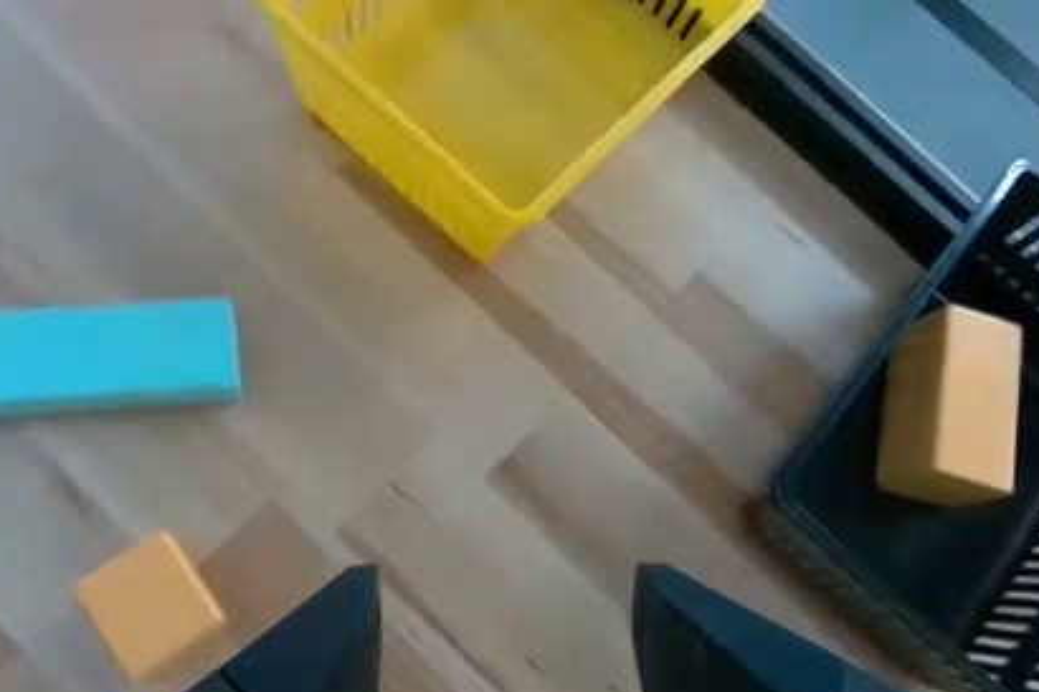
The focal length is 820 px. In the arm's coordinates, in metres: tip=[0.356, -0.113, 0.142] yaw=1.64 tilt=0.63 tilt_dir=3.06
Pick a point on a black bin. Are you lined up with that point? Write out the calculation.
Black bin: at (1032, 548)
Where the gripper would land if lowered straight down: (422, 647)
Gap right in the picture: about 0.215 m
Gap up in the picture: about 0.033 m
Picture right, in the arm's axes = (cos(yaw), sin(yaw)) = (cos(1.64), sin(1.64)) = (-0.069, 0.998)
Picture up, in the arm's axes = (-sin(yaw), cos(yaw)) = (-0.998, -0.069)
Move = gap right * picture right + gap up * picture up = 0.215 * (-0.069, 0.998) + 0.033 * (-0.998, -0.069) = (-0.048, 0.212) m
Goal = tip + move = (0.356, -0.113) + (-0.048, 0.212) = (0.308, 0.099) m
Distance to move = sqrt((-0.048)^2 + 0.212^2) = 0.217 m
Lined up (within 0.02 m)? 0.217 >= 0.02, so no
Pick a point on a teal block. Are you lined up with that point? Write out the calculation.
Teal block: at (82, 356)
Where the gripper would land if lowered straight down: (422, 647)
Gap right in the picture: about -0.105 m
Gap up in the picture: about 0.082 m
Picture right, in the arm's axes = (cos(yaw), sin(yaw)) = (cos(1.64), sin(1.64)) = (-0.069, 0.998)
Picture up, in the arm's axes = (-sin(yaw), cos(yaw)) = (-0.998, -0.069)
Move = gap right * picture right + gap up * picture up = -0.105 * (-0.069, 0.998) + 0.082 * (-0.998, -0.069) = (-0.075, -0.110) m
Goal = tip + move = (0.356, -0.113) + (-0.075, -0.110) = (0.281, -0.223) m
Distance to move = sqrt((-0.075)^2 + (-0.110)^2) = 0.133 m
Lined up (within 0.02 m)? 0.133 >= 0.02, so no
